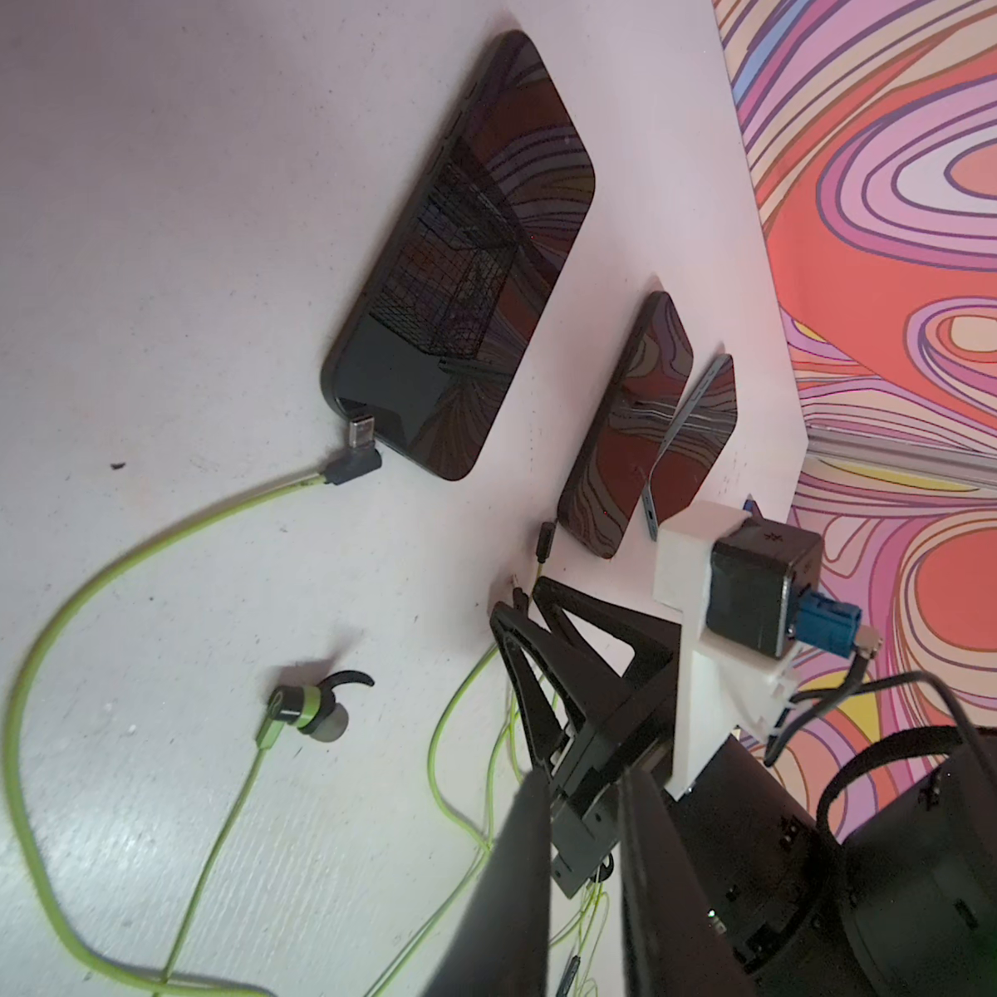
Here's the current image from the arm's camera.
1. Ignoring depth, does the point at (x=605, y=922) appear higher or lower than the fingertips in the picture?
lower
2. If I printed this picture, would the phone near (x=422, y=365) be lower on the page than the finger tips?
no
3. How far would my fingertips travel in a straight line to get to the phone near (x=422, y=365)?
~14.8 centimetres
